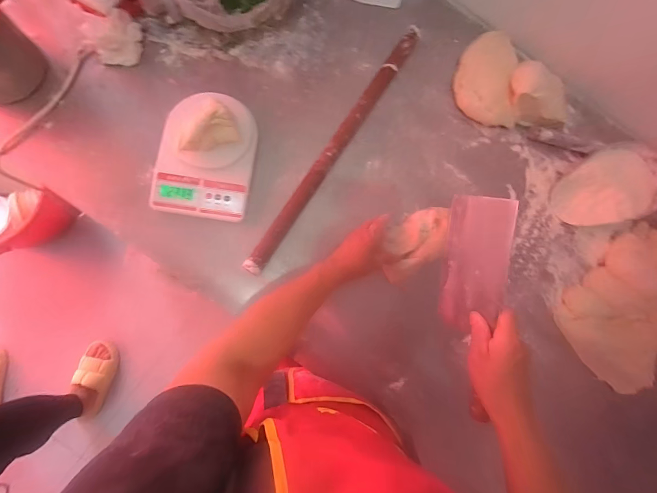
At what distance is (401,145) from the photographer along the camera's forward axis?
59.7 cm

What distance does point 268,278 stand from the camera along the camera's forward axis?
20.70 inches

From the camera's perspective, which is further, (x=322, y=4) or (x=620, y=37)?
(x=620, y=37)

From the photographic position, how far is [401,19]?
2.015 feet

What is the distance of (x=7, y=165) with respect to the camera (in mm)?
506

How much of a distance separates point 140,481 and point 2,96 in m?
0.669

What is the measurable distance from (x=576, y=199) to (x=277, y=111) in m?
0.604

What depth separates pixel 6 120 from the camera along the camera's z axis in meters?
0.521

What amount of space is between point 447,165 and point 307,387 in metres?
0.472

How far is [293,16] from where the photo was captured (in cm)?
59.8

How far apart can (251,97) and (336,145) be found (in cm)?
18.0

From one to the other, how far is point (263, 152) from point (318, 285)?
0.902 feet

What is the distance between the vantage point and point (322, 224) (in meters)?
0.550

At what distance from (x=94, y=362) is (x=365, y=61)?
1.276 m

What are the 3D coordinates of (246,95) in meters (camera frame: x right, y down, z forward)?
(-0.150, -0.277, 0.560)

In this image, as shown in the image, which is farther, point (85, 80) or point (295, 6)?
point (295, 6)

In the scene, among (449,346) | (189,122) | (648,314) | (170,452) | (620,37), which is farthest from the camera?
(620,37)

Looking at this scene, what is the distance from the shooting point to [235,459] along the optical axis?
22.0 cm

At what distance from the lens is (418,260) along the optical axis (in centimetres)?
51.6

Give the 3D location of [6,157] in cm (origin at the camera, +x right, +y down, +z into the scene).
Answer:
(-53.4, -14.7, 50.6)

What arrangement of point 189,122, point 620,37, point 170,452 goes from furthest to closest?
point 620,37
point 189,122
point 170,452

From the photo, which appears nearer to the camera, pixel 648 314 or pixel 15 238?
pixel 648 314

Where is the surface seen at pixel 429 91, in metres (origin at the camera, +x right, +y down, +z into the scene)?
(0.204, -0.311, 0.616)
